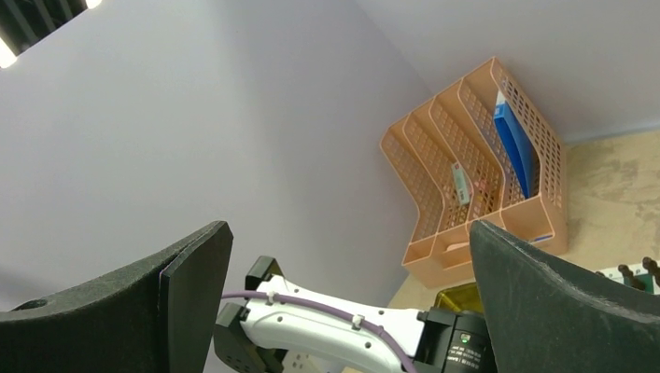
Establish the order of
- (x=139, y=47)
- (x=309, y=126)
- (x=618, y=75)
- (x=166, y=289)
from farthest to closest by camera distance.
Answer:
(x=309, y=126)
(x=139, y=47)
(x=618, y=75)
(x=166, y=289)

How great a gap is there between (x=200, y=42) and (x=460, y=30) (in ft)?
1.852

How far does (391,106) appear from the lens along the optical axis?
105.0cm

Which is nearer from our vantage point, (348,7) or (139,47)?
(139,47)

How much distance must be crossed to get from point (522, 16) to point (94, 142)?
85.0 centimetres

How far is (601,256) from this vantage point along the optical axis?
0.614 meters

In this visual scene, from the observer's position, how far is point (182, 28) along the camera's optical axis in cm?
85.9

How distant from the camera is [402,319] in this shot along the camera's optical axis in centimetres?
36.0

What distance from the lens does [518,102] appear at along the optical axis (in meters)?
0.800

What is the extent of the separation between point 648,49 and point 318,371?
2.431 feet

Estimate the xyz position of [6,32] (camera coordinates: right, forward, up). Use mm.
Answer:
(-2283, 2976, 1091)

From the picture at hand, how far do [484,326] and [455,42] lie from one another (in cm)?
75.2

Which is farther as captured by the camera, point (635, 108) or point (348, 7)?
point (348, 7)

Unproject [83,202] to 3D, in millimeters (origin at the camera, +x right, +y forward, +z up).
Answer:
(-456, 774, -30)

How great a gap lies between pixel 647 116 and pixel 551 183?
0.747 feet

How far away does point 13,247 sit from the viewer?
0.729 m

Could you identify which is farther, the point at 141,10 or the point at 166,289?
the point at 141,10

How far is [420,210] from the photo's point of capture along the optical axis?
99.2 centimetres

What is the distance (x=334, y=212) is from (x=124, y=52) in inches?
21.60

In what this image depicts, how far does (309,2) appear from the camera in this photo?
97.5 centimetres

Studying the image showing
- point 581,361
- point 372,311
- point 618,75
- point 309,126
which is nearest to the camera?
point 581,361

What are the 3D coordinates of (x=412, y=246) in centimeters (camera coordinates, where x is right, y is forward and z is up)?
(18.7, 91.4, -13.7)

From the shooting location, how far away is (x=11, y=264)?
0.727 meters
